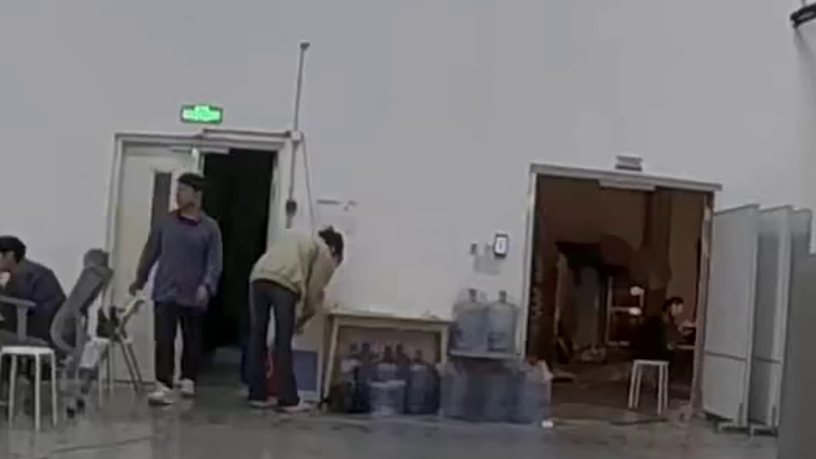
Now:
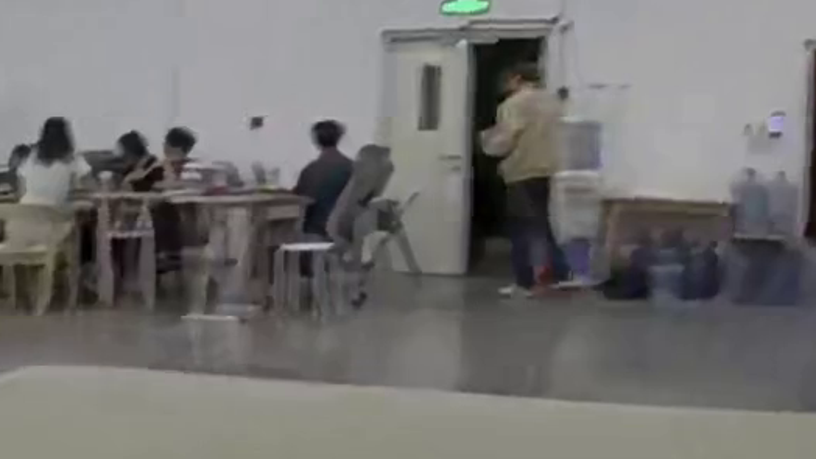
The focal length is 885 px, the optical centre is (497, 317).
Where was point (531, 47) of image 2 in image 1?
[263, 159]
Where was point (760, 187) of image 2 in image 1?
[481, 306]
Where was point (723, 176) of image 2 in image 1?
[445, 295]
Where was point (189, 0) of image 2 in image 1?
out of view
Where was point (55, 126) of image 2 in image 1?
out of view
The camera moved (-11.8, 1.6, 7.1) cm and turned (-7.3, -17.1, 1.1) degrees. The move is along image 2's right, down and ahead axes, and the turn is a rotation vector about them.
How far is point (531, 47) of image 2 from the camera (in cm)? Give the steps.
Match in image 1: (263, 159)
Lens distortion: small
With the camera's turn undone = (263, 159) rotated by (7.3, 17.1, -1.1) degrees = (526, 48)
Parallax in x = 526 − 531 = -5 px, too small to triangulate
Estimated depth ≈ 716.4 cm
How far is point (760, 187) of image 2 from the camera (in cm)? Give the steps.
Match in image 1: (481, 306)
Lens distortion: too large to triangulate
Estimated depth ≈ 676.4 cm
